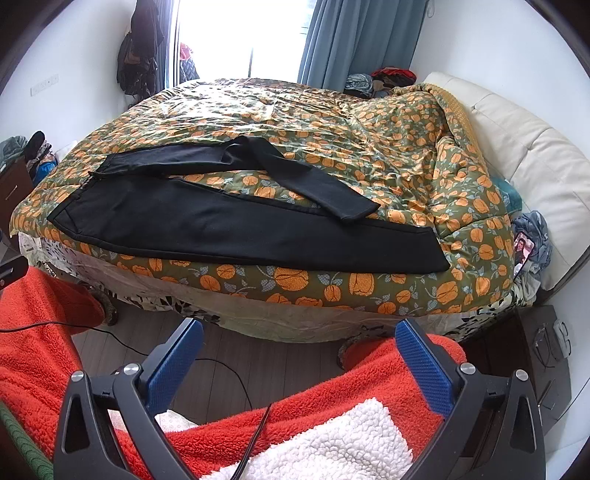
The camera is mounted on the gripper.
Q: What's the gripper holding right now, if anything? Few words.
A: Nothing, jaws are open
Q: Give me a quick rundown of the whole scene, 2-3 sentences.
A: A bedroom with a large bed under a green and orange patterned cover, with black pants laid across it. An open gripper is in the foreground above red and white fluffy fabric, with a thin black cable running across. Behind the bed are a bright window and blue-grey curtains, with a white padded headboard to the right and clothes piled around the edges.
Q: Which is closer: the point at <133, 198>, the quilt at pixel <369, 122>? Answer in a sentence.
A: Between the point at <133, 198> and the quilt at pixel <369, 122>, the lens is nearest to the point at <133, 198>.
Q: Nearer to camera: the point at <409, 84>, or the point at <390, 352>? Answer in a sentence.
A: In the comparison between the point at <409, 84> and the point at <390, 352>, the closer to the camera is the point at <390, 352>.
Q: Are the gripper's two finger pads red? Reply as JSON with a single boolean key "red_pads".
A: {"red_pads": false}
